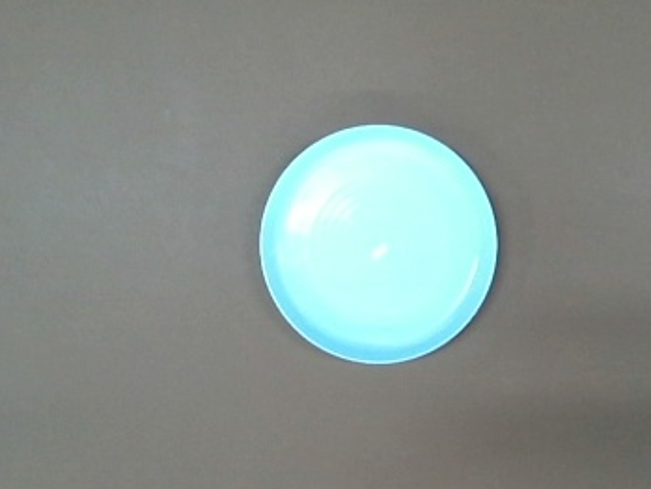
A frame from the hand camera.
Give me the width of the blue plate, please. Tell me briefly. 18.7 centimeters
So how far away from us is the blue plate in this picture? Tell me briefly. Around 57.7 centimeters.
